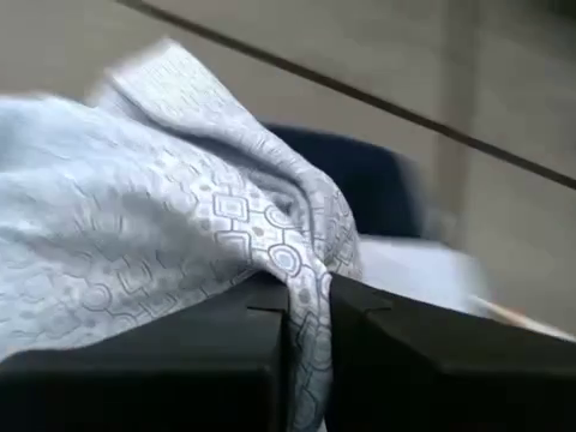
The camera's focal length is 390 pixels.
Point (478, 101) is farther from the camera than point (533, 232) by thirty-three centimetres.
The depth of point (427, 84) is two hundred three centimetres.
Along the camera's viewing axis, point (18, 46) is one hundred fifty-four centimetres out.
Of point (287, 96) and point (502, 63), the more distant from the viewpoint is point (502, 63).
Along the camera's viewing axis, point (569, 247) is one hundred seventy-four centimetres out.
